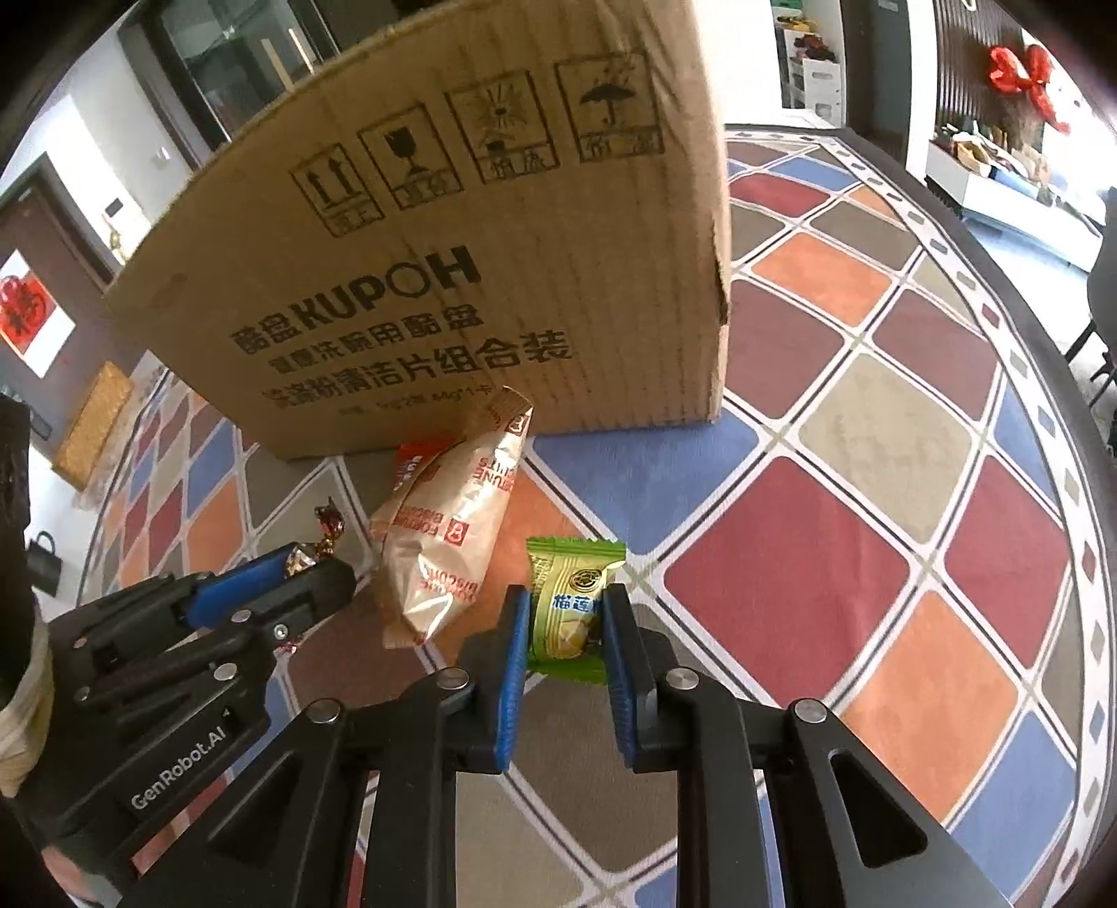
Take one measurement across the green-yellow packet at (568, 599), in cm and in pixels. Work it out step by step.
Actual size ≈ 3.9 cm
Opposite edges: (559, 675), (577, 538)
Size in pixels = √((577 − 559)² + (675 − 538)²) = 138 px
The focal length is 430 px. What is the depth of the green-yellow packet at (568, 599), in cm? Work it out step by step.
Distance from the camera = focal length × actual size / size in pixels = 430 × 3.9 / 138 = 12.2 cm
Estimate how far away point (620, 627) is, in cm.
9.5
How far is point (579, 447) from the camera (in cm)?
16.7
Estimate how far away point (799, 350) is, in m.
0.164
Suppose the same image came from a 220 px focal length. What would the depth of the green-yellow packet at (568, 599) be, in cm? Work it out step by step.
Distance from the camera = focal length × actual size / size in pixels = 220 × 3.9 / 138 = 6.2 cm
